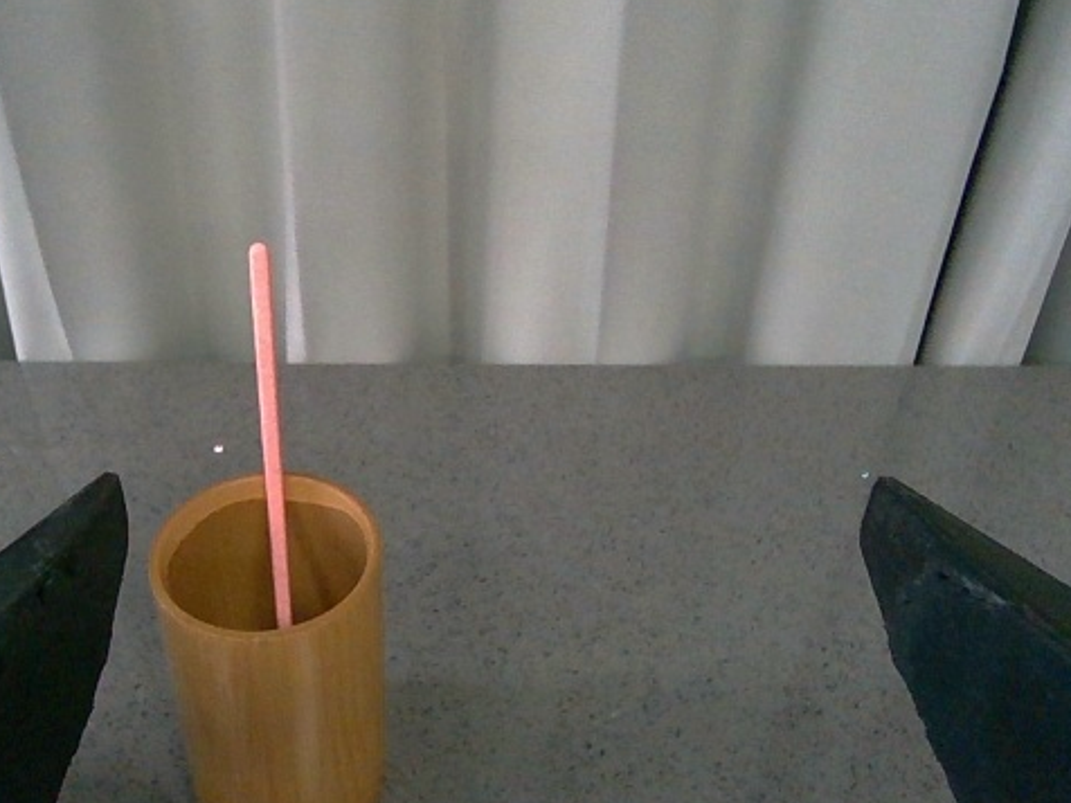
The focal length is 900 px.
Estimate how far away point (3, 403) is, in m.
0.613
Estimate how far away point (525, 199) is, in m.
0.587
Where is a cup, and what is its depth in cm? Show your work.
Pixel: (280, 705)
Edge pixels: (166, 652), (380, 649)
Size in the image = √((380 − 166)² + (652 − 649)²) = 214 px
Actual size ≈ 7.4 cm
Depth = focal length × actual size / size in the image = 900 × 7.4 / 214 = 31.1 cm
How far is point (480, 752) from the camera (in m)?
0.384
